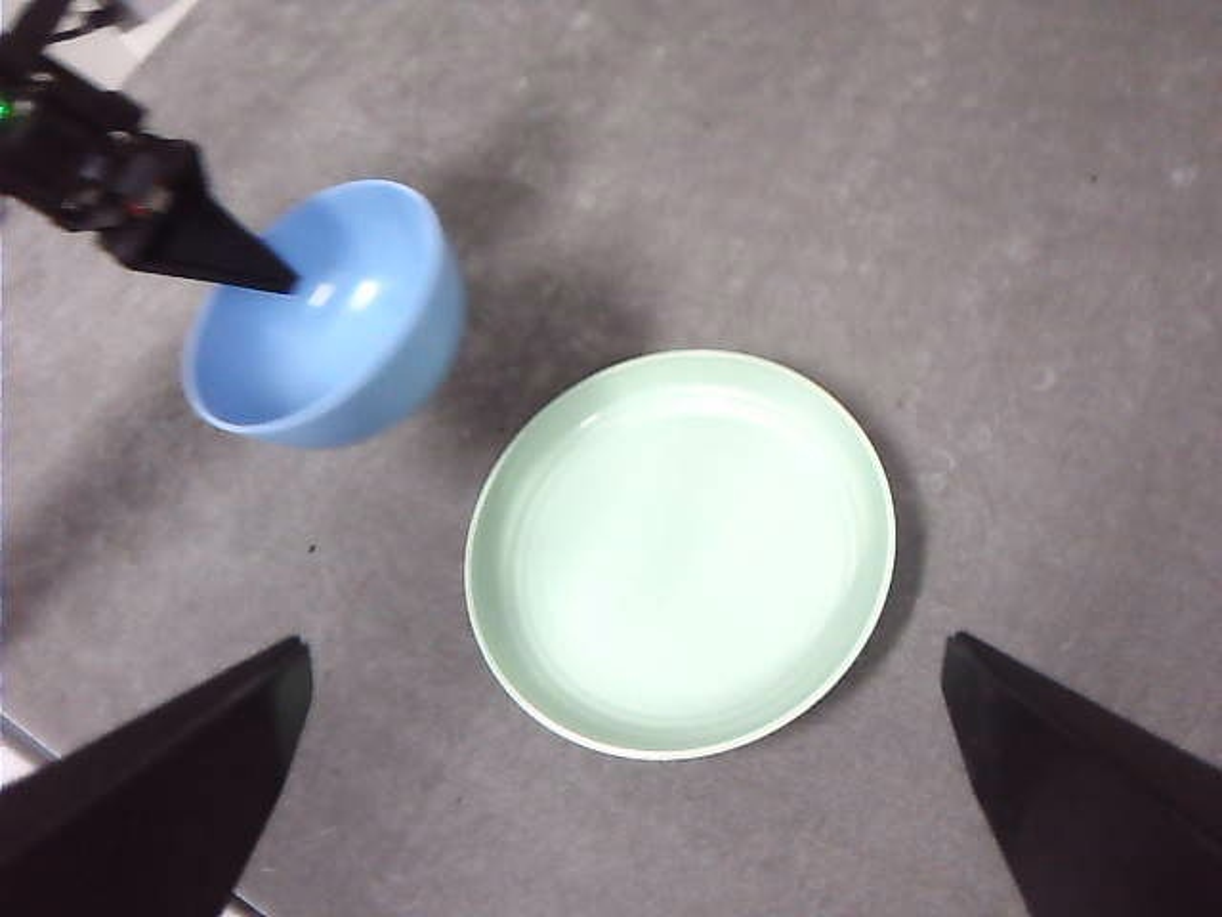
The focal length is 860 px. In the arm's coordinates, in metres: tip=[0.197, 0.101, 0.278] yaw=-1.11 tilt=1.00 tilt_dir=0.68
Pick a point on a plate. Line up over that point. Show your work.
Plate: at (682, 547)
Going straight down, the gripper lands at: (834, 898)
Gap right in the image ≈ -0.051 m
Gap up in the image ≈ 0.151 m
Image right, in the arm's axes = (cos(yaw), sin(yaw)) = (cos(-1.11), sin(-1.11)) = (0.445, -0.896)
Image up, in the arm's axes = (-sin(yaw), cos(yaw)) = (0.896, 0.445)
Move = gap right · image right + gap up · image up = -0.051 · (0.445, -0.896) + 0.151 · (0.896, 0.445) = (0.113, 0.113) m
Target = tip + move = (0.197, 0.101) + (0.113, 0.113) = (0.310, 0.214) m
Length of the move = √(0.113² + 0.113²) = 0.160 m
Lined up before the move (within 0.02 m)? 0.160 ≥ 0.02, so no
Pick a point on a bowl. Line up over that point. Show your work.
Bowl: at (335, 316)
Going straight down, the gripper lands at: (834, 898)
Gap right in the image ≈ -0.204 m
Gap up in the image ≈ 0.254 m
Image right, in the arm's axes = (cos(yaw), sin(yaw)) = (cos(-1.11), sin(-1.11)) = (0.445, -0.896)
Image up, in the arm's axes = (-sin(yaw), cos(yaw)) = (0.896, 0.445)
Move = gap right · image right + gap up · image up = -0.204 · (0.445, -0.896) + 0.254 · (0.896, 0.445) = (0.137, 0.296) m
Target = tip + move = (0.197, 0.101) + (0.137, 0.296) = (0.334, 0.397) m
Length of the move = √(0.137² + 0.296²) = 0.326 m
Lined up before the move (within 0.02 m)? 0.326 ≥ 0.02, so no
